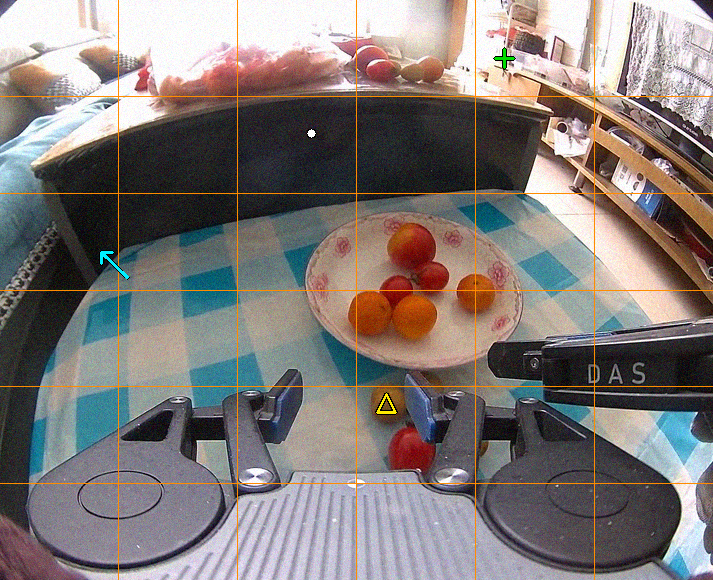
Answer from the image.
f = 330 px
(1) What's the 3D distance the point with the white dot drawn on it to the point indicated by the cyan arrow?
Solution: 11.8 inches.
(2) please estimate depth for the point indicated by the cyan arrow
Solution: 13.0 inches.
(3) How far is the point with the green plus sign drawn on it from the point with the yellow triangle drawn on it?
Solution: 74.7 inches.
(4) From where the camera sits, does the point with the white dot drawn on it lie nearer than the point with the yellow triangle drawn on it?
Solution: No.
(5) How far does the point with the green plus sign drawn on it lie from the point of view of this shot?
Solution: 50.7 inches.
